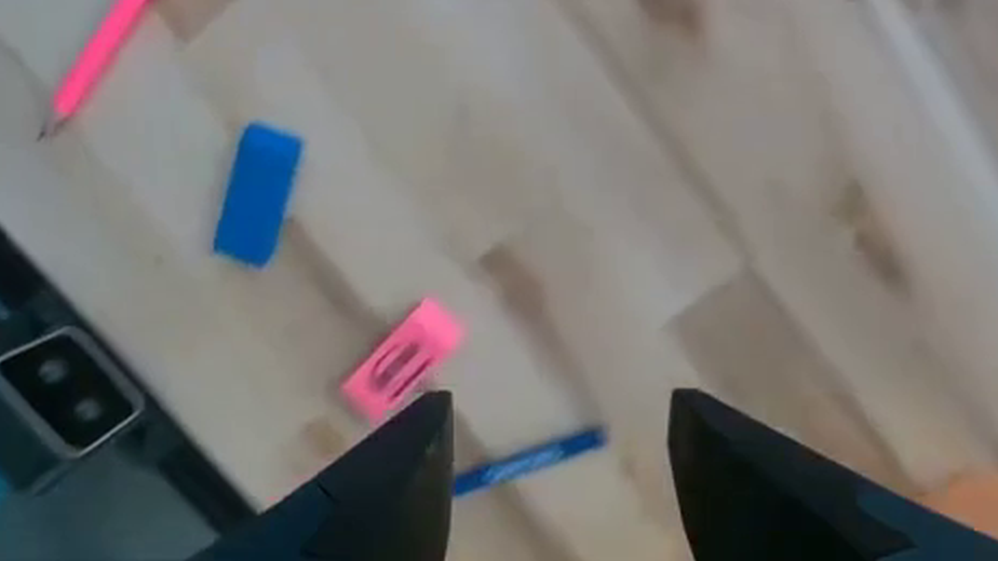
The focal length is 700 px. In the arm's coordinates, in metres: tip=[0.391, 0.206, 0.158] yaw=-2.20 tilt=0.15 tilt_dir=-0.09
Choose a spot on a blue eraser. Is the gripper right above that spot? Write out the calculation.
Blue eraser: pixel (260, 190)
Spot straight below the gripper: (566, 252)
Error right in the image ≈ -0.112 m
Error up in the image ≈ 0.023 m
Image right, in the arm's axes = (cos(yaw), sin(yaw)) = (cos(-2.20), sin(-2.20)) = (-0.589, -0.808)
Image up, in the arm's axes = (-sin(yaw), cos(yaw)) = (0.808, -0.589)
Move = error right × image right + error up × image up = -0.112 × (-0.589, -0.808) + 0.023 × (0.808, -0.589) = (0.085, 0.077) m
Target = tip + move = (0.391, 0.206) + (0.085, 0.077) = (0.476, 0.283) m
Distance to move = √(0.085² + 0.077²) = 0.115 m
Lined up (within 0.02 m)? 0.115 ≥ 0.02, so no
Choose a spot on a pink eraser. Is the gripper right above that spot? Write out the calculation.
Pink eraser: pixel (398, 361)
Spot straight below the gripper: (566, 252)
Error right in the image ≈ -0.064 m
Error up in the image ≈ -0.041 m
Image right, in the arm's axes = (cos(yaw), sin(yaw)) = (cos(-2.20), sin(-2.20)) = (-0.589, -0.808)
Image up, in the arm's axes = (-sin(yaw), cos(yaw)) = (0.808, -0.589)
Move = error right × image right + error up × image up = -0.064 × (-0.589, -0.808) + (-0.041) × (0.808, -0.589) = (0.005, 0.076) m
Target = tip + move = (0.391, 0.206) + (0.005, 0.076) = (0.396, 0.282) m
Distance to move = √(0.005² + 0.076²) = 0.076 m
Lined up (within 0.02 m)? 0.076 ≥ 0.02, so no
